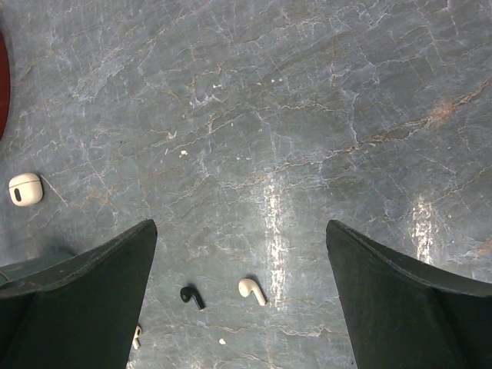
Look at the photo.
[INFO] measured fingertip distance to the black earbud @ (188, 292): 8 in
[INFO] the white earbud @ (248, 286) observed depth: 11 in
